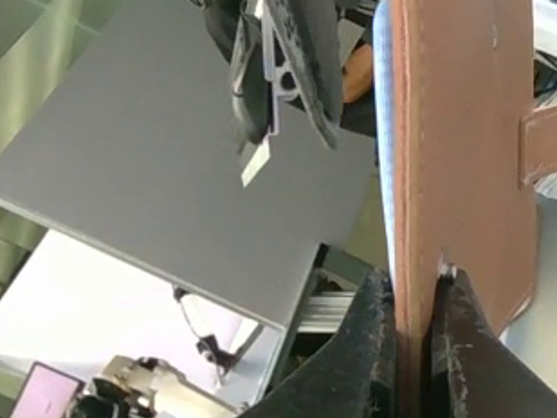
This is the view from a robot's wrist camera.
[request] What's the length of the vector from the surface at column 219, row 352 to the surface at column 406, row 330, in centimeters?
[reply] 304.0 cm or so.
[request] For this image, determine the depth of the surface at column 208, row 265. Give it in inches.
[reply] The depth is 91.4 in.
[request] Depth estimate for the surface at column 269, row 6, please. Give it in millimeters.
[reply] 168 mm from the camera.
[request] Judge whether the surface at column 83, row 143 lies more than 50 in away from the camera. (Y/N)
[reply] Y
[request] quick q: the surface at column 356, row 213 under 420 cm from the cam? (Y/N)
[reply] Y
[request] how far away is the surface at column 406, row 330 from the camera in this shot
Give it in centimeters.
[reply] Roughly 10.7 cm.
